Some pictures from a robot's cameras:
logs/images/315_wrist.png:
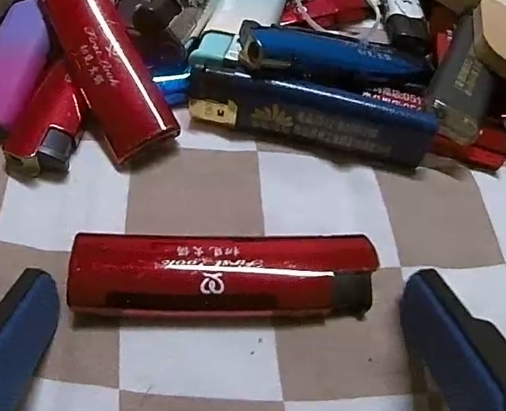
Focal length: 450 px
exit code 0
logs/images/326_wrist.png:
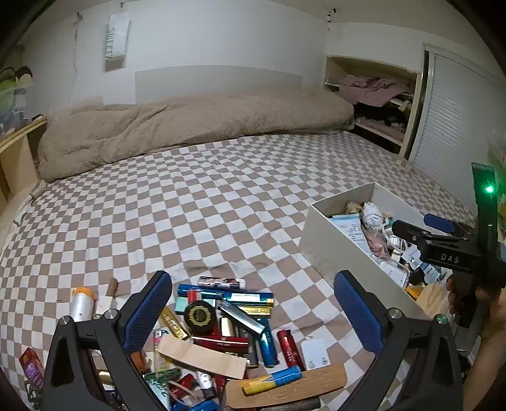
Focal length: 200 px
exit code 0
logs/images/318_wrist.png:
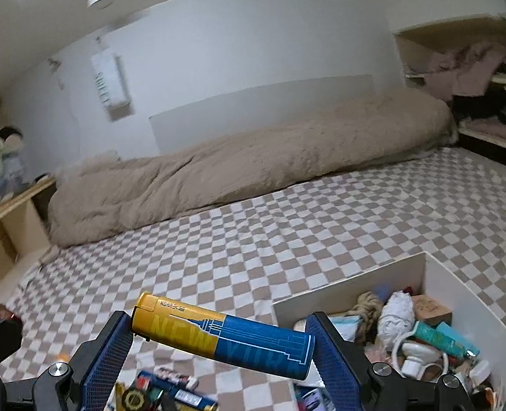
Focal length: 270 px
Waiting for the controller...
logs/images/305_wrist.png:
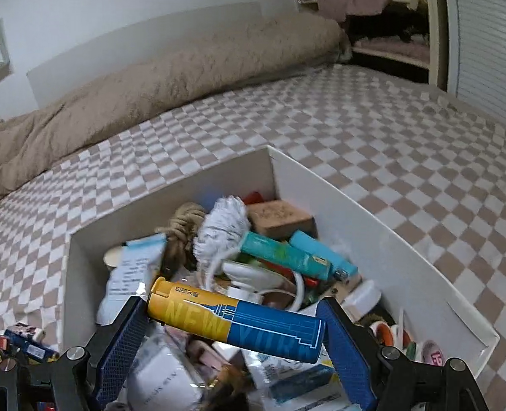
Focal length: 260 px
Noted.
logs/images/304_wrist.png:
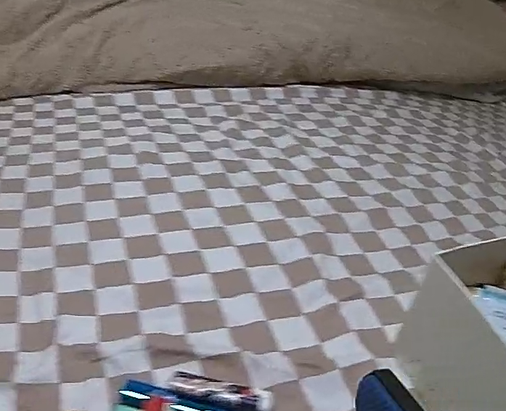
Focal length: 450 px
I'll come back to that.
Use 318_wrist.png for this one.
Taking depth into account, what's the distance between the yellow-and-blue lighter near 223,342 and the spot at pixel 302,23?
Around 55.6 inches.

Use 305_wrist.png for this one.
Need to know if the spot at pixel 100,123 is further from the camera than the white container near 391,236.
Yes.

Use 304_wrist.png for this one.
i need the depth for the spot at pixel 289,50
Around 36.5 inches.

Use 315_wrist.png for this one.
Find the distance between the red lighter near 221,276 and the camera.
Approximately 4.2 inches.

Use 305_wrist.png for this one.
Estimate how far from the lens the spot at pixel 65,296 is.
About 6.7 inches.

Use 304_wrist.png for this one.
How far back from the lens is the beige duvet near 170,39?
Depth: 34.8 inches.

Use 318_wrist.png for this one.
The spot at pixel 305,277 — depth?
I'd say 21.0 inches.

